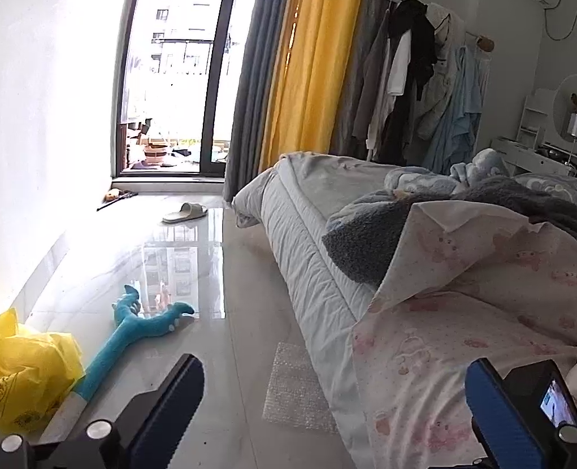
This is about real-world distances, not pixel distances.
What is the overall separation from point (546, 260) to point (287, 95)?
1700 mm

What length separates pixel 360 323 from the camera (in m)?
0.44

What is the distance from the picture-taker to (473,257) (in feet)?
1.29

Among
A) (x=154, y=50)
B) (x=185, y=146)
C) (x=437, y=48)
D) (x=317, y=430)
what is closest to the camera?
(x=317, y=430)

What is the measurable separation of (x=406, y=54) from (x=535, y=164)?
4.047ft

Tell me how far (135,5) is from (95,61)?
23.39 inches

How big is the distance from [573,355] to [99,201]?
6.922ft

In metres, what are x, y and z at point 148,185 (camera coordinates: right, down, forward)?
(-0.886, -0.319, 2.057)

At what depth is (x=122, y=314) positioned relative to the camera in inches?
36.72

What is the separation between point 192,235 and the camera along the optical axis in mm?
1557

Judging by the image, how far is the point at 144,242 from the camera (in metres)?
1.44

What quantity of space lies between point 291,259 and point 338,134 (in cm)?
137.9

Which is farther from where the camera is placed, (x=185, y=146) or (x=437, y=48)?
(x=185, y=146)

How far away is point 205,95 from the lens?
2.04m

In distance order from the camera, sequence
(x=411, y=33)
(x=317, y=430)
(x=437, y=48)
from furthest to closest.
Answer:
1. (x=437, y=48)
2. (x=411, y=33)
3. (x=317, y=430)

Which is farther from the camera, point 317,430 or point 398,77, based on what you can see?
point 398,77

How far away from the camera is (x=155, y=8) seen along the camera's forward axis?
6.363ft

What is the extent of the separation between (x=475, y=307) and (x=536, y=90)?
2788 mm

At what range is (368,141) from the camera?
1897mm

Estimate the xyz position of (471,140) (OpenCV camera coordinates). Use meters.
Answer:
(1.168, -0.640, 1.985)

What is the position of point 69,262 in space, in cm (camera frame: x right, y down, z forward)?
(-90.1, 9.2, 121.8)

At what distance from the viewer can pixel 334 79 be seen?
1863 mm

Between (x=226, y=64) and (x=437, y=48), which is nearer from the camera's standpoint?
(x=437, y=48)
